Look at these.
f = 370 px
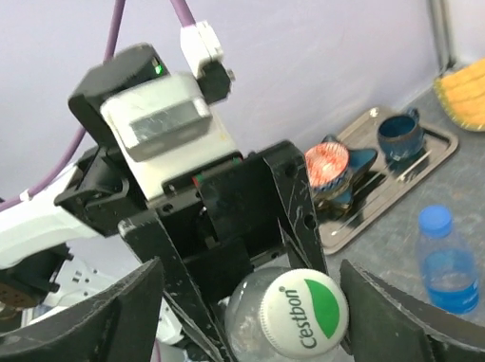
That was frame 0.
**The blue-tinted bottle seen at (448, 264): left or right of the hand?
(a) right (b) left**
(a)

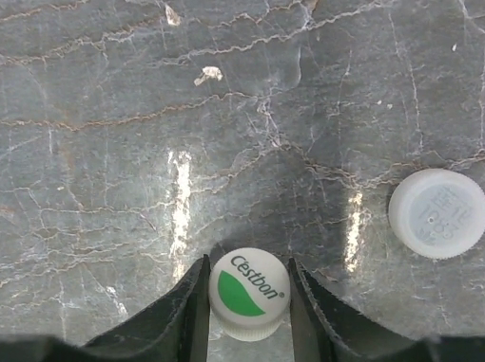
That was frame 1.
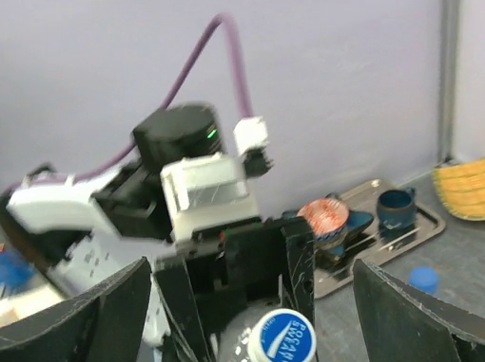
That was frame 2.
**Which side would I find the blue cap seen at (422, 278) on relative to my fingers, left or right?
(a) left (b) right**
(b)

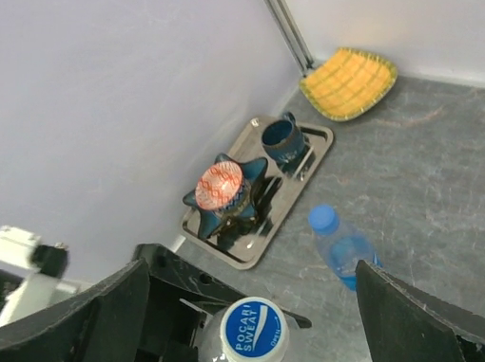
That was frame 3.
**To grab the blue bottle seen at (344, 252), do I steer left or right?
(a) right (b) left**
(a)

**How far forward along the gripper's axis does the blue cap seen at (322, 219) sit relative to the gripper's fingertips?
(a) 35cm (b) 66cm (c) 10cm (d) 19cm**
(d)

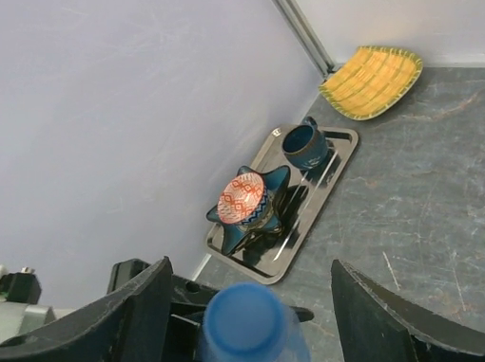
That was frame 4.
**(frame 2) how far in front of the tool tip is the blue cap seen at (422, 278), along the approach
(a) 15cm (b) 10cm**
(a)

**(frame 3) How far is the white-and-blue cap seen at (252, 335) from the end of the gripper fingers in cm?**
4cm.

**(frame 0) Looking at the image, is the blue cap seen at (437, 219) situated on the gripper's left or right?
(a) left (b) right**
(b)

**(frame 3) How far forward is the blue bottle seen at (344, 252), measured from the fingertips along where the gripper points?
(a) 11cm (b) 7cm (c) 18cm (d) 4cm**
(c)

